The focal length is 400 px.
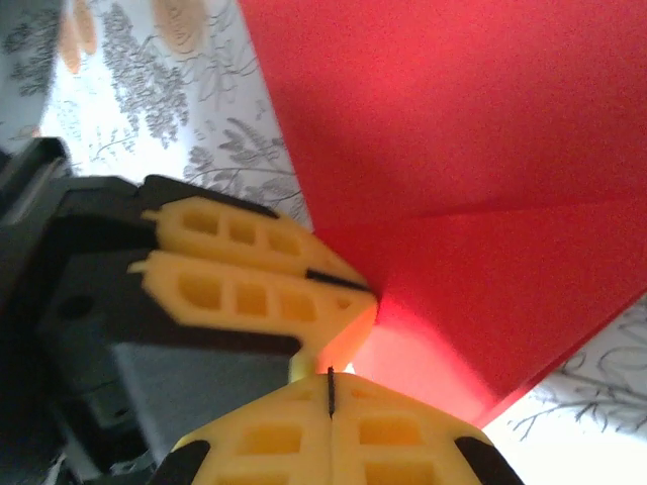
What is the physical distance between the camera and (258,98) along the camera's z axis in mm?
127

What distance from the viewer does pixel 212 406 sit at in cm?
8.5

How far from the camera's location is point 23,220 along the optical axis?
8.4 cm

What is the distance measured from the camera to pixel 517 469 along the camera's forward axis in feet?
0.328

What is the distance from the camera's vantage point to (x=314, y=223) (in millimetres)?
125

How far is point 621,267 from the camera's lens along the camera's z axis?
0.228 ft

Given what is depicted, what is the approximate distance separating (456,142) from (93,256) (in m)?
0.082

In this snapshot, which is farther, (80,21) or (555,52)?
(80,21)

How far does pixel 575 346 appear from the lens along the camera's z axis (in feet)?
0.262

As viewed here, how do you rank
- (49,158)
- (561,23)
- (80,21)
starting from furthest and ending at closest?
(80,21), (49,158), (561,23)

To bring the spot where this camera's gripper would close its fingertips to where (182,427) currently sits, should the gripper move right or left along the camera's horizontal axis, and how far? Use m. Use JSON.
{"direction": "left", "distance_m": 0.033}

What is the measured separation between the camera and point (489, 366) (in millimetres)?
94

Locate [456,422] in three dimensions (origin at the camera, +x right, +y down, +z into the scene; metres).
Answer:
(0.022, 0.031, 0.066)

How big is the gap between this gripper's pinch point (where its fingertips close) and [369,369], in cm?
3.9

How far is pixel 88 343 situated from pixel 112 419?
2.8 cm

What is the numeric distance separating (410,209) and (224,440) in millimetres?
65

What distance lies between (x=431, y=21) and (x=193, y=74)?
0.334 feet

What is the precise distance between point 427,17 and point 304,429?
0.083 meters

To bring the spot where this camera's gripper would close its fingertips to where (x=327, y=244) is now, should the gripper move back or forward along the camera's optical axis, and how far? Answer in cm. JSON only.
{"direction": "forward", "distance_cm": 3.1}

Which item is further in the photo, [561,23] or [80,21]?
[80,21]

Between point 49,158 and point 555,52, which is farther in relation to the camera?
point 49,158

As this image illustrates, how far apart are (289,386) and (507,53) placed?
0.078 metres

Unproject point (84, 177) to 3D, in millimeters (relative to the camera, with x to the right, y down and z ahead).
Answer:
(-61, -16, 98)

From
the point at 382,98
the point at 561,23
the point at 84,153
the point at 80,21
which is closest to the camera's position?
the point at 561,23

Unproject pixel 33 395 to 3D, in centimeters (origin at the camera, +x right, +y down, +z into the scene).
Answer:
(-5.6, 2.9, 7.5)

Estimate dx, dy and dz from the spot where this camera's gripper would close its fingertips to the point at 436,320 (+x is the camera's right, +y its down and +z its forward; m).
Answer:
(0.027, -0.015, 0.009)

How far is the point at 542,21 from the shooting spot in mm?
67
